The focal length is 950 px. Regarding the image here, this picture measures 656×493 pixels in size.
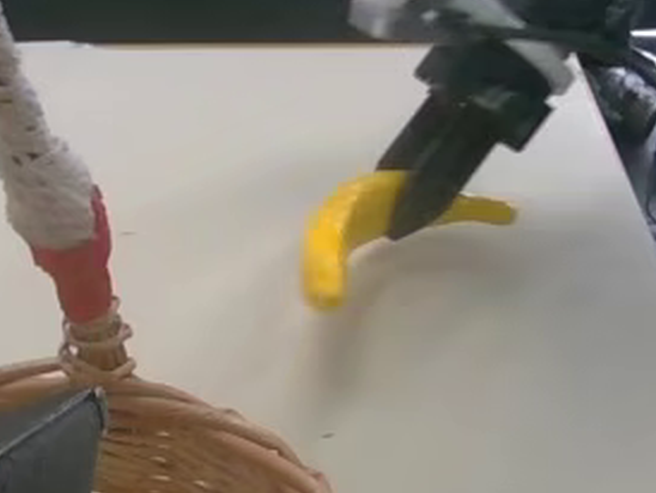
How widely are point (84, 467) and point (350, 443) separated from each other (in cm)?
30.2

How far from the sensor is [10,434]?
81 millimetres

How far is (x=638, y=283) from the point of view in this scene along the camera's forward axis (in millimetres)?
490

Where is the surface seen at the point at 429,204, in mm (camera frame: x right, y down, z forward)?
(49, -19, 464)

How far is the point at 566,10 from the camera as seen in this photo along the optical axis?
42.8cm

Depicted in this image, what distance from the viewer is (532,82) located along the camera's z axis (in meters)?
0.434

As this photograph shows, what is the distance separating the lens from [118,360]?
24.8 cm

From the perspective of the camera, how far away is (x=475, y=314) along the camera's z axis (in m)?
0.466

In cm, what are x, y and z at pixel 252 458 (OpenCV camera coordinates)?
(-2.0, 5.7, 24.8)

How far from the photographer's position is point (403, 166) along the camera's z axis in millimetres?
469

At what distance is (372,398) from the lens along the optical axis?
0.414 m

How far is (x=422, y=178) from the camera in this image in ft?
1.503

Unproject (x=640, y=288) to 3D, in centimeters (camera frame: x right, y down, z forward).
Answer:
(16.0, 2.2, 48.5)

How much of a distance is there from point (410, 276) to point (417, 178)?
0.200ft
